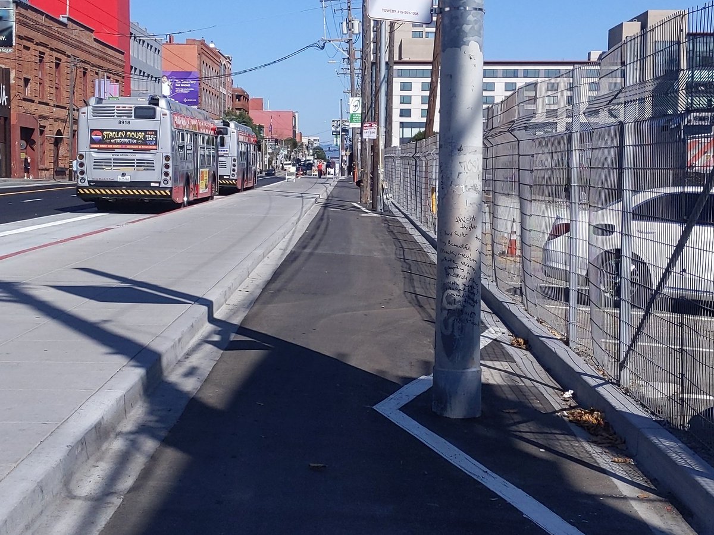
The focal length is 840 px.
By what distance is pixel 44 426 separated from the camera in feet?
17.0

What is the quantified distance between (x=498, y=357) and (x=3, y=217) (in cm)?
1831

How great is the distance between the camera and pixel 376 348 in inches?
334

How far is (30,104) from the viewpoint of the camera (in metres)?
57.4

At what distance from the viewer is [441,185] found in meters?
6.23

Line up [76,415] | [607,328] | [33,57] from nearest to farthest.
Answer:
1. [76,415]
2. [607,328]
3. [33,57]

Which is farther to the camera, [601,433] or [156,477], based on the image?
[601,433]

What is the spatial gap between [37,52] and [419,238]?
46269mm

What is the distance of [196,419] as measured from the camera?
20.0 ft

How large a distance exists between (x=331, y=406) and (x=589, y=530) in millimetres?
2555

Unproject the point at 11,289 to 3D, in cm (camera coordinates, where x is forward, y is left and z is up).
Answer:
(1046, 433, -27)

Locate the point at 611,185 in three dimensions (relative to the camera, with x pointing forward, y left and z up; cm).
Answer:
(664, -203, 66)

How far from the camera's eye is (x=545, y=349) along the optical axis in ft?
26.1

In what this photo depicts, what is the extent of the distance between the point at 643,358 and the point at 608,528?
1.99 meters

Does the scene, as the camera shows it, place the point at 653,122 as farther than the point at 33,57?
No

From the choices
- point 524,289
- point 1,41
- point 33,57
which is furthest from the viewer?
point 33,57

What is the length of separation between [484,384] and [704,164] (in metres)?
2.88

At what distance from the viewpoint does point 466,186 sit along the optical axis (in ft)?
20.1

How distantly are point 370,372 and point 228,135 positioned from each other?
1344 inches

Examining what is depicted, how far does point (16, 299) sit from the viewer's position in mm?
9750

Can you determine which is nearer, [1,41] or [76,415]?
[76,415]

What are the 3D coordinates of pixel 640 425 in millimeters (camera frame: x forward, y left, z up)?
(5418, -1839, -1028)

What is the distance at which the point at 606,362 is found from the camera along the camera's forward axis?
6.94 metres
